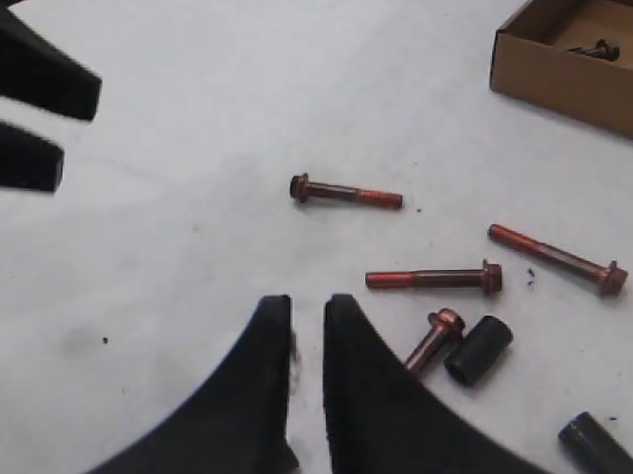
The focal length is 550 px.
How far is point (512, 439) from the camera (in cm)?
25.1
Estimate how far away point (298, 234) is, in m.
0.34
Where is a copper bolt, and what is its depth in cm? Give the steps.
Pixel: (486, 278)
Opposite edges: (365, 277), (501, 277)
Span in pixels = 501 − 365 = 136 px
Real span ≈ 7.2 cm
Depth = focal length × real span / span in pixels = 550 × 7.2 / 136 = 29.1 cm
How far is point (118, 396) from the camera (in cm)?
28.9
